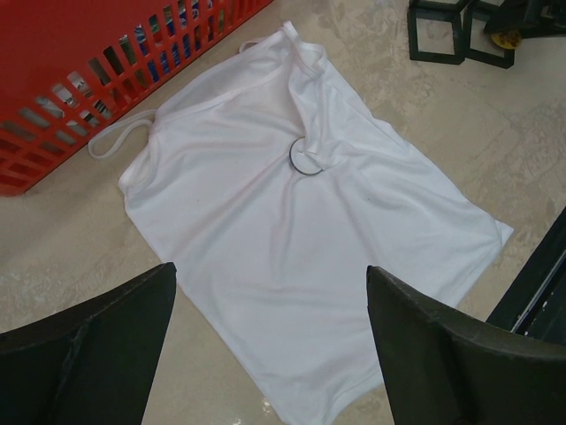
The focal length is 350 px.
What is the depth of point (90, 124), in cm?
33.0
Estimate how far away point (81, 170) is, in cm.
35.0
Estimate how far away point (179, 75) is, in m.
0.38
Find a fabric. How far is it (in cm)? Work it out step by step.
Location: (271, 245)
Edge pixels: (203, 314), (387, 124)
Apparent size = sqrt((387 - 203)^2 + (314 - 124)^2) = 264 px
True size ≈ 28.6 cm
Depth = focal length * true size / apparent size = 350 * 28.6 / 264 = 37.9 cm
